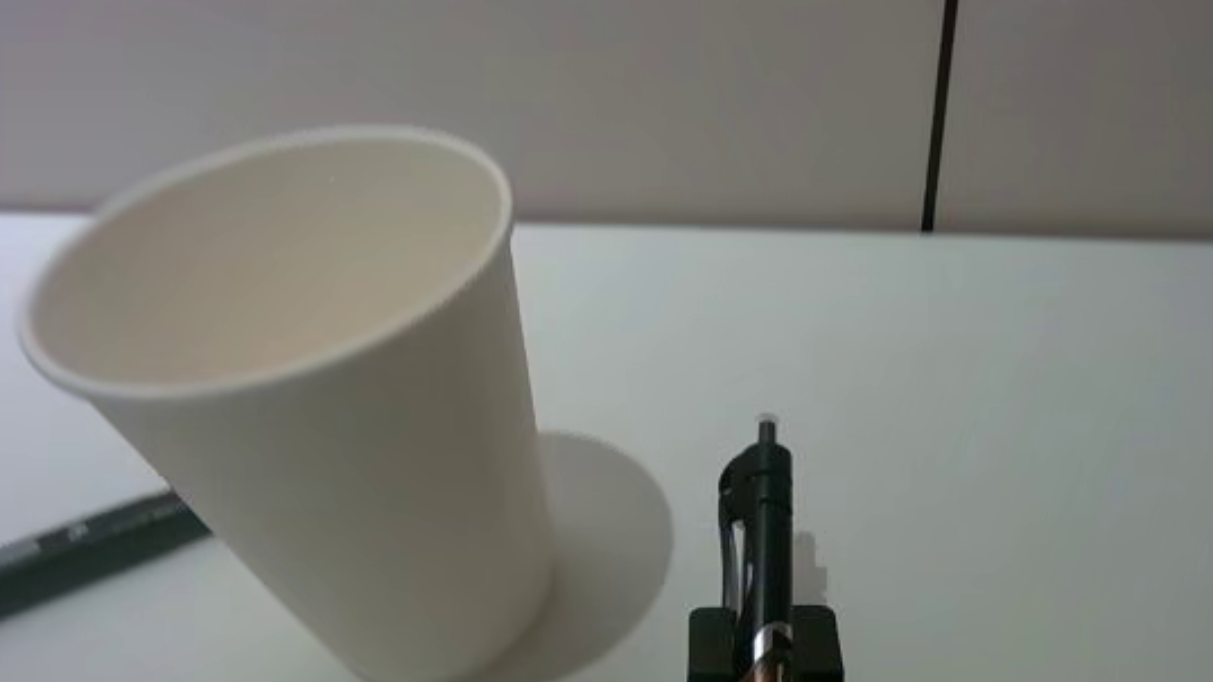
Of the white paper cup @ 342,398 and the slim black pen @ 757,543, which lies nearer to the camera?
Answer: the white paper cup
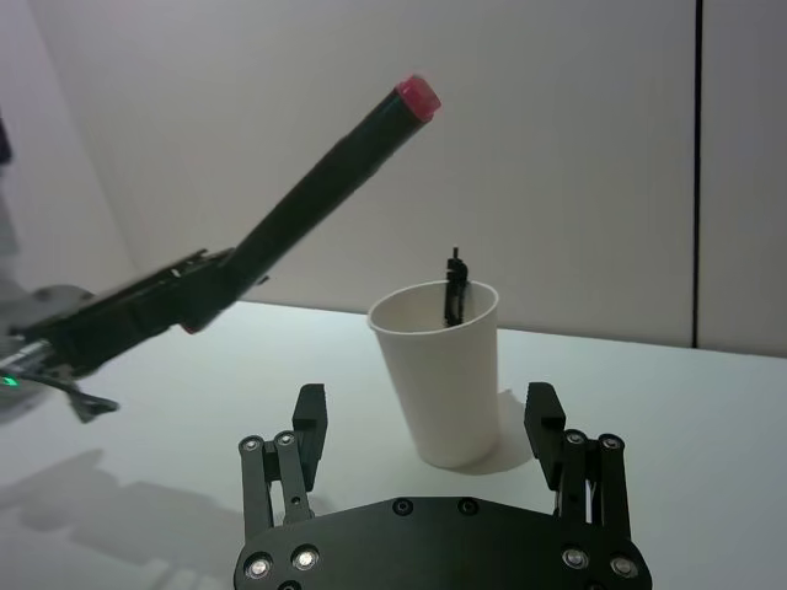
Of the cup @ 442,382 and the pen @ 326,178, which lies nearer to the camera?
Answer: the pen
